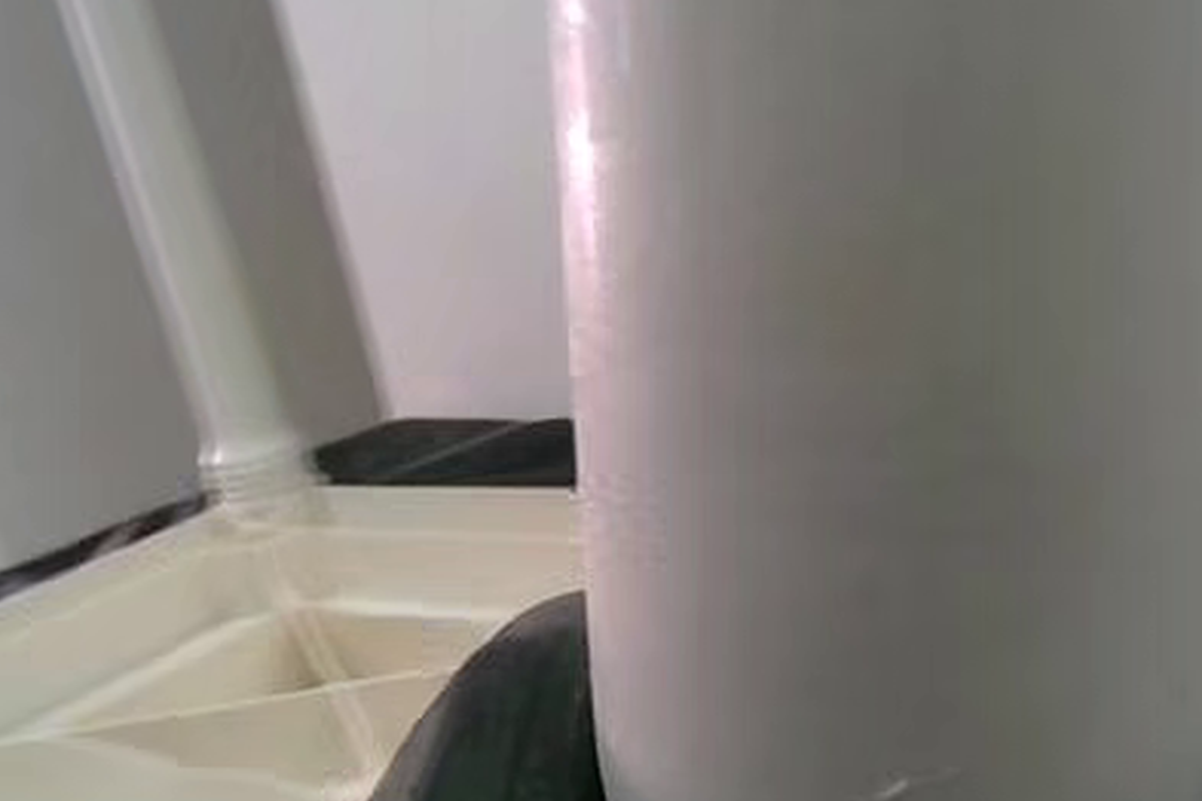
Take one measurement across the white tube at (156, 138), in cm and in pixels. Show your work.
Real span ≈ 4.2 cm
Edges: (109, 154), (190, 127)
Apparent span = √((190 − 109)² + (154 − 127)²) = 85 px
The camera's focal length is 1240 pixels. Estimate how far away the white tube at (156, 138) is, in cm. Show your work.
Depth = focal length × real span ÷ apparent span = 1240 × 4.2 ÷ 85 = 61.3 cm
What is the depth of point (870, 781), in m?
0.059
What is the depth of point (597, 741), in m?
0.068
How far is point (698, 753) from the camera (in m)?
0.061
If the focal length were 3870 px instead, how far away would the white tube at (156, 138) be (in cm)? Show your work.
Depth = focal length × real span ÷ apparent span = 3870 × 4.2 ÷ 85 = 191.2 cm
